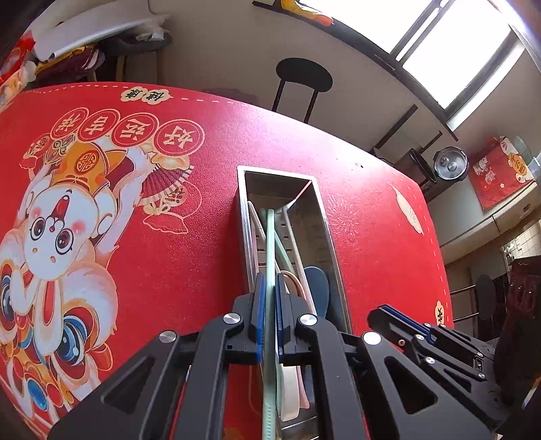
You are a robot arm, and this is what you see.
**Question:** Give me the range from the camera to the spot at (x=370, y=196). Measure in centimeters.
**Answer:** The spot at (x=370, y=196) lies at roughly 35.1cm from the camera.

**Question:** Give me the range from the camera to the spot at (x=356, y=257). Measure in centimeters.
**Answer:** The range from the camera to the spot at (x=356, y=257) is 26.9cm.

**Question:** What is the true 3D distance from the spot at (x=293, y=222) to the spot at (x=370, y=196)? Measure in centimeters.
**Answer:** The distance from the spot at (x=293, y=222) to the spot at (x=370, y=196) is 19.1cm.

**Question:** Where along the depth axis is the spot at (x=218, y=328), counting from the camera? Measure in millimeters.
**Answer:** The range from the camera to the spot at (x=218, y=328) is 73mm.

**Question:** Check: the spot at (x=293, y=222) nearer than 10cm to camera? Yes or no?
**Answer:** no

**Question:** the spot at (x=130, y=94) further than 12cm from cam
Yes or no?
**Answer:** yes

